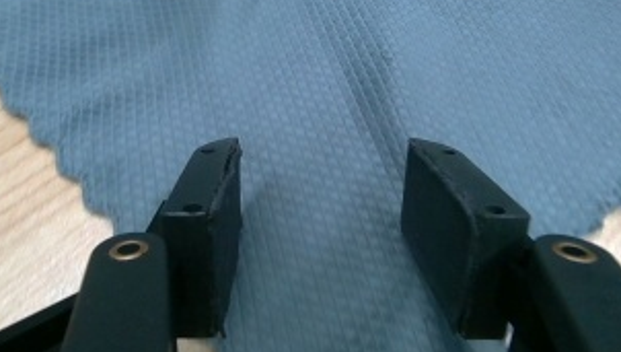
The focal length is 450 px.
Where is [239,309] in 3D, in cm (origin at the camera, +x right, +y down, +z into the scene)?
(-1.4, 2.6, 8.8)

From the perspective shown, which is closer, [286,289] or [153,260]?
[153,260]

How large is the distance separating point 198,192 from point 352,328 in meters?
0.039

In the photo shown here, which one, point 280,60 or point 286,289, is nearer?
point 286,289

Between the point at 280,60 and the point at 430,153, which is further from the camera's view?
the point at 280,60

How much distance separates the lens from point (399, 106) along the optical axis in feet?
0.360

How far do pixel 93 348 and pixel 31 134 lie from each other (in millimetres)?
91

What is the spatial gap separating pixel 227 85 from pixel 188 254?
68 millimetres

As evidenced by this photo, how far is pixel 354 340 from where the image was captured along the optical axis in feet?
0.279

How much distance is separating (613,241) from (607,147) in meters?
0.027

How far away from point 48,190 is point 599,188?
0.461 ft

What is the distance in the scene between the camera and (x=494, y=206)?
73mm

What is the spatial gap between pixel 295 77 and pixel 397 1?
4.9cm

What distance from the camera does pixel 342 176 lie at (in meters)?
0.100

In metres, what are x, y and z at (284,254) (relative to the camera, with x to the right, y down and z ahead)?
(-0.005, 0.016, 0.092)

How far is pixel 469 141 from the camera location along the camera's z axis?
0.107 metres

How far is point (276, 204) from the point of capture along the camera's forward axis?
0.318 feet

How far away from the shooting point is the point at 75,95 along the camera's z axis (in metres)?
0.122

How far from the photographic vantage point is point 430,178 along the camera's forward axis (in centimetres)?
8.4

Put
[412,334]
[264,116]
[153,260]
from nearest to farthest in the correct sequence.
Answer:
[153,260] → [412,334] → [264,116]

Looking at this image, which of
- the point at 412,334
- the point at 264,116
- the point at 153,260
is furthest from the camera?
the point at 264,116

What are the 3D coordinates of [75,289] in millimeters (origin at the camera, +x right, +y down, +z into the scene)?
(-54, 26, 100)

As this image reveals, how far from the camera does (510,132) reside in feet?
0.375
